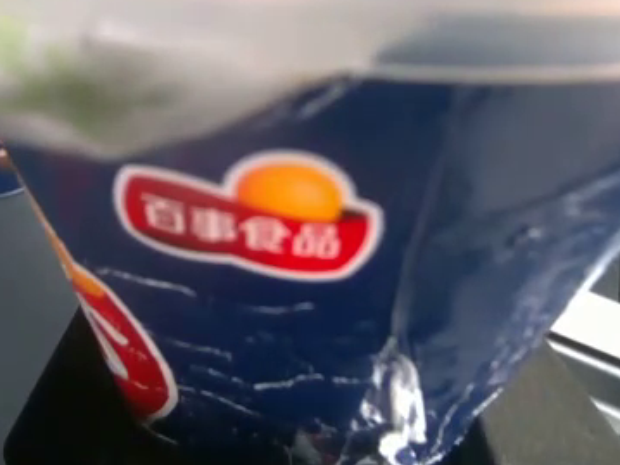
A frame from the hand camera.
### Work out how much farther pixel [613, 369] lies from the camera than pixel [44, 308] does. (in cm)
15.6

### In three-dimensional space, how far apart are pixel [594, 339] and pixel [613, 369]? (in cm)
2.3

### Pixel [613, 284]: more than 20 cm from the lens or not?
Yes

### Who's closer to the camera, pixel [594, 339] or pixel [4, 306]?
pixel [4, 306]

### Between pixel [44, 308] and pixel [613, 284], what's the distance? (in cm)
42.2

